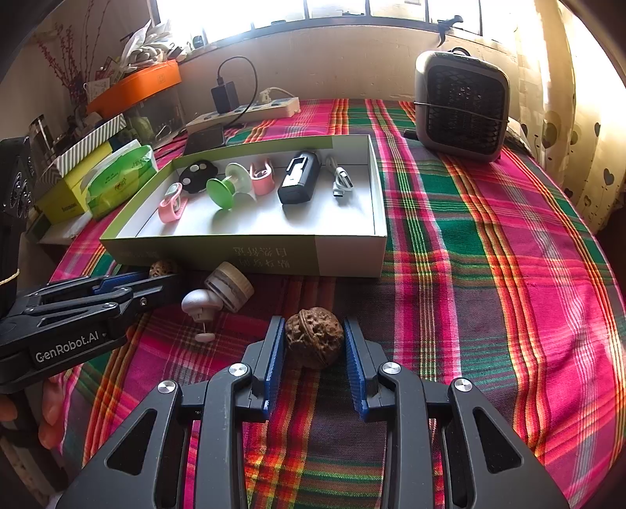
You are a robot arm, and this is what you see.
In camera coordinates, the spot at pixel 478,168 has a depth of 22.0 centimeters.
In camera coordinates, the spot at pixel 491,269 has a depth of 13.7 centimeters.
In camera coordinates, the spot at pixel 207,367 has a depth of 12.0 centimeters.
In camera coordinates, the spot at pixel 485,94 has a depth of 16.1 centimeters.
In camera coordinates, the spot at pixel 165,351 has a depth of 12.8 centimeters.
